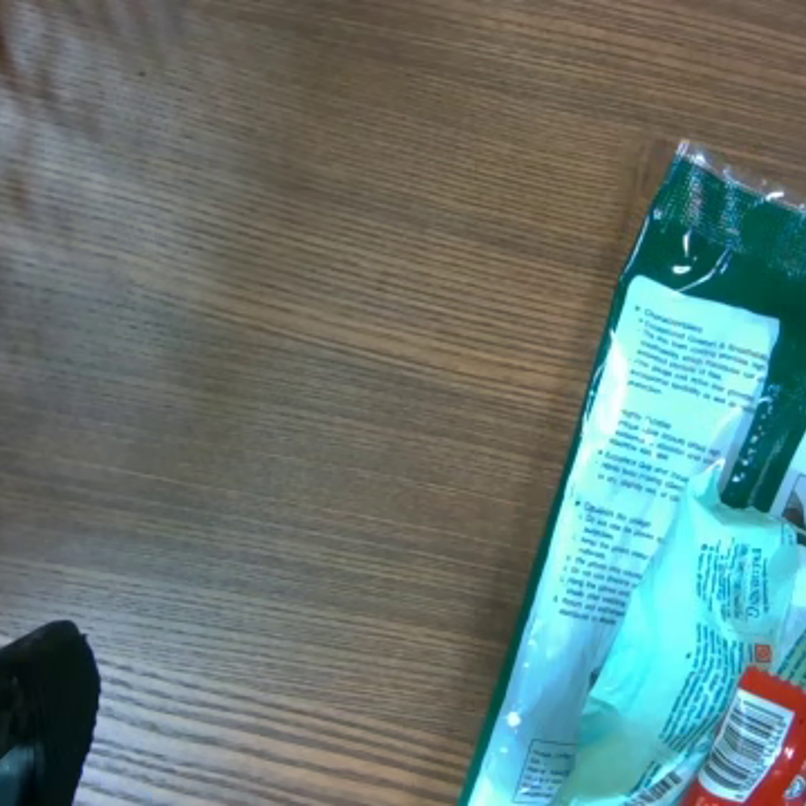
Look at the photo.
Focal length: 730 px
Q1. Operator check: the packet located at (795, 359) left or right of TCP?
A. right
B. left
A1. A.

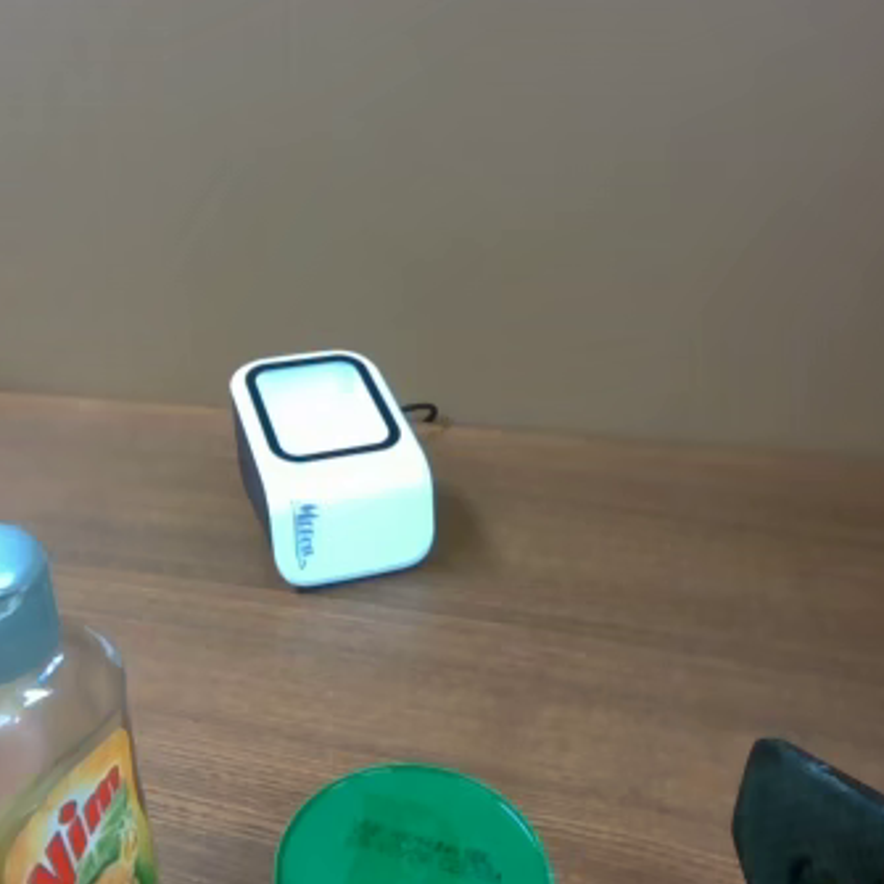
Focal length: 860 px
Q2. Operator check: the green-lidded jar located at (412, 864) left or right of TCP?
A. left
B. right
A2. B.

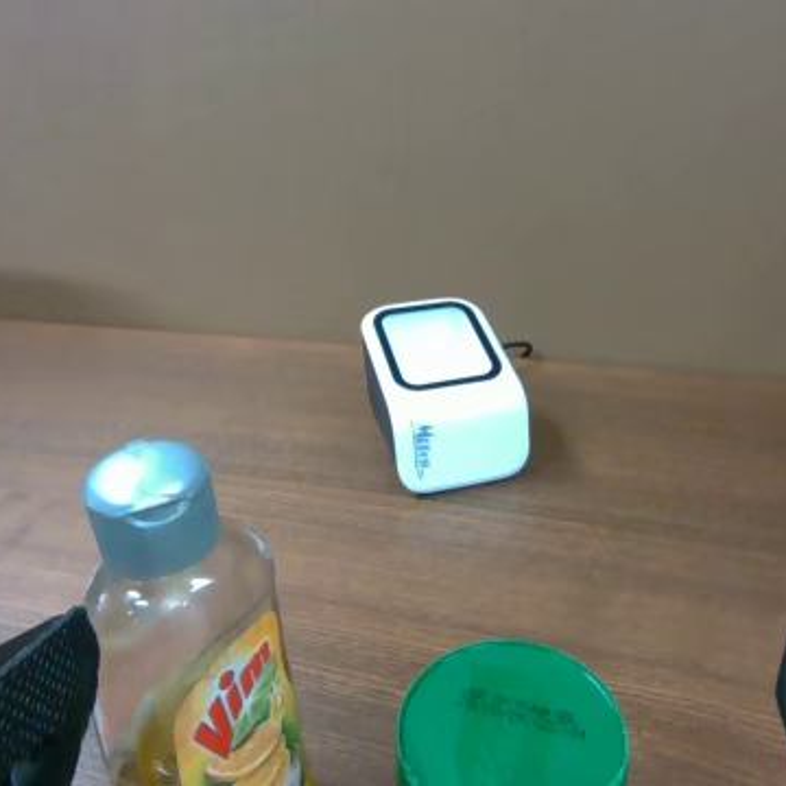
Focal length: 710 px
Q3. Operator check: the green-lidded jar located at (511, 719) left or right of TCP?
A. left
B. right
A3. B.

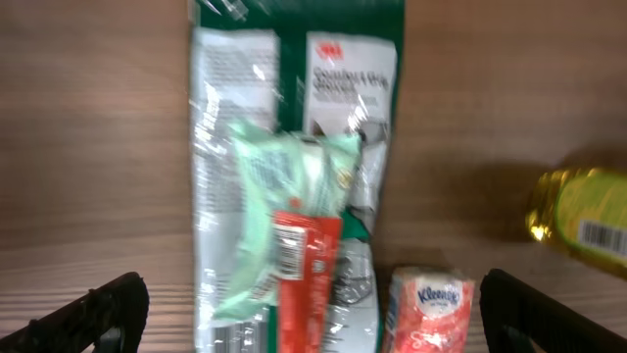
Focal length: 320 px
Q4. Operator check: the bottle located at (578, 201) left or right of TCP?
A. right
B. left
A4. A.

